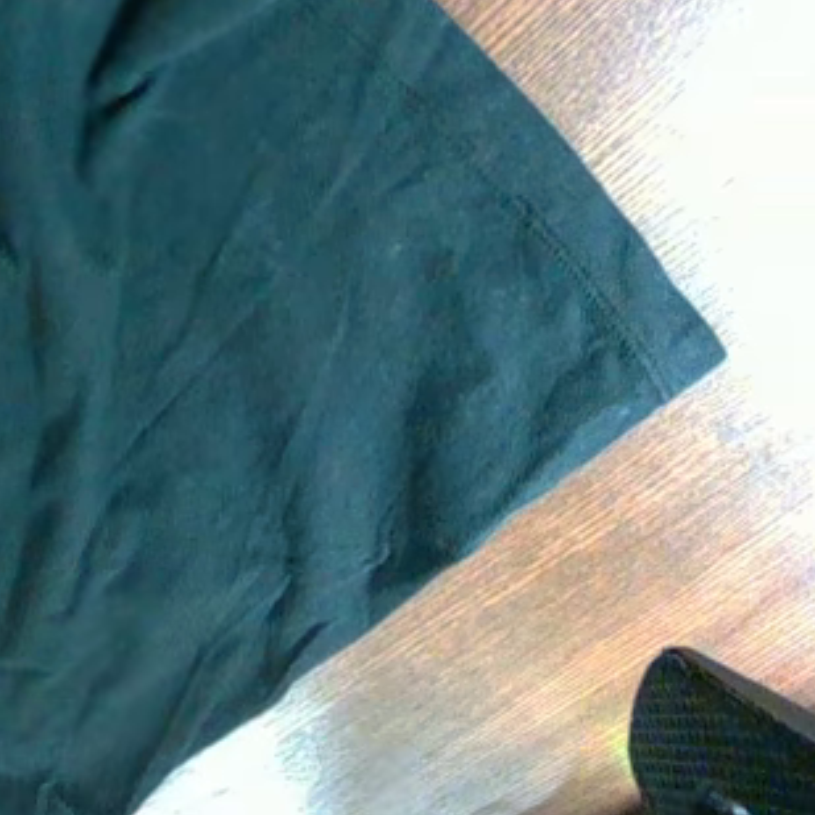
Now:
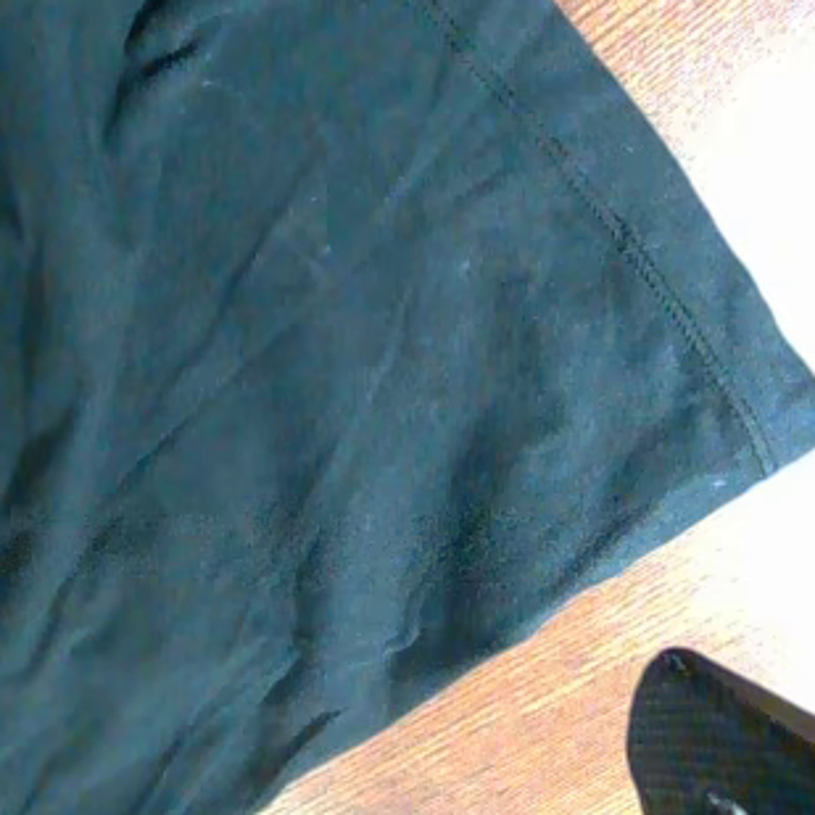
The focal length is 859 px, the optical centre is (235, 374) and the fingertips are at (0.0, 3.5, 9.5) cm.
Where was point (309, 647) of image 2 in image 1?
[298, 571]
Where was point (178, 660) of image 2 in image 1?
[192, 589]
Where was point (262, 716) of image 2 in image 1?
[266, 629]
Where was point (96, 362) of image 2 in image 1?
[94, 355]
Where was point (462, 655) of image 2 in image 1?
[424, 568]
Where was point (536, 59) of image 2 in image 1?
[440, 68]
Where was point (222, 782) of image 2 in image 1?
[241, 684]
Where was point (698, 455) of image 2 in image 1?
[605, 391]
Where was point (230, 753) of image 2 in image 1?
[245, 660]
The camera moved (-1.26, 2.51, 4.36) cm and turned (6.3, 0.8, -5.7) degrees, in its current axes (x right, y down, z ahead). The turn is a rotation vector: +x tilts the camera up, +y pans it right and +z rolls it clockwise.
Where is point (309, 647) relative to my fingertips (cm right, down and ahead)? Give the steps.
Same point in image 1: (298, 571)
Lens distortion: small
Without the rotation = (298, 571) rotated by (-6.3, -0.8, 5.7) degrees = (263, 678)
Shift in x = 263 - 309 = -46 px
Pixels from centre = 263 - 235 = 28 px
Depth = (focal length · move right - pixels from centre · move ahead) / shift = (859 · (-1.26) - 28 · 4.36) / (-46) = (-1082.34 - 122.08) / (-46) = -1204.42 / (-46) = 26.2 cm
Right of the camera = (x - centre x) · depth / focal length = (309 - 235) · 26.2 / 859 = 2.3 cm
Down from the camera = (y - centre y) · depth / focal length = (647 - 374) · 26.2 / 859 = 8.3 cm
From the fingertips = (right, down, depth) - fingertips = (2.3, 8.3, 26.2) - (0.0, 3.5, 9.5) = (2.3, 4.8, 16.7) cm
Would closing now pinch that exact spot? no
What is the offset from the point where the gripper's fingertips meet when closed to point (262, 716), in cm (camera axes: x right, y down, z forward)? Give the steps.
Same point in image 1: (266, 629)
Lens distortion: small
Without the rotation = (266, 629) rotated by (-6.3, -0.8, 5.7) degrees = (224, 737)
Shift in x = 224 - 262 = -38 px
Pixels from centre = 224 - 235 = -11 px
Depth = (focal length · move right - pixels from centre · move ahead) / shift = (859 · (-1.26) - (-11) · 4.36) / (-38) = (-1082.34 - (-47.96)) / (-38) = -1034.38 / (-38) = 27.2 cm
Right of the camera = (x - centre x) · depth / focal length = (262 - 235) · 27.2 / 859 = 0.9 cm
Down from the camera = (y - centre y) · depth / focal length = (716 - 374) · 27.2 / 859 = 10.8 cm
From the fingertips = (right, down, depth) - fingertips = (0.9, 10.8, 27.2) - (0.0, 3.5, 9.5) = (0.9, 7.3, 17.7) cm
Would closing now pinch that exact spot? no
